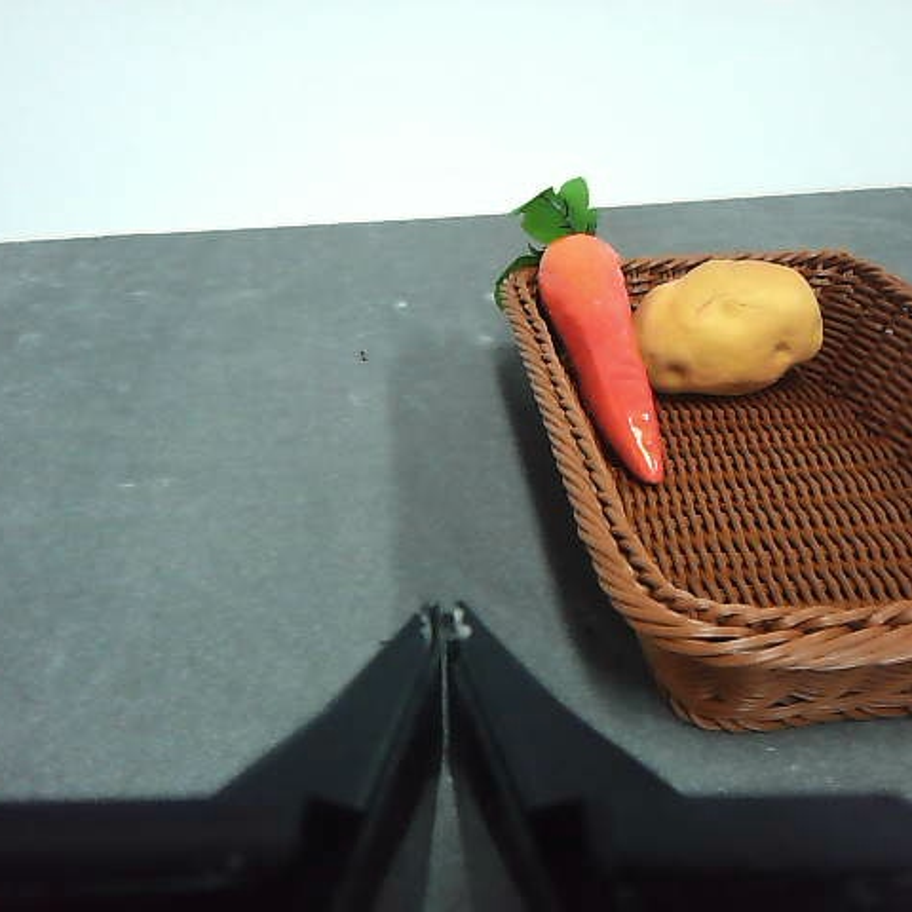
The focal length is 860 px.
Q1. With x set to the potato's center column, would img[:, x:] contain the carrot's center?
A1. no

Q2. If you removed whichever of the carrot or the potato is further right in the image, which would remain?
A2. the carrot

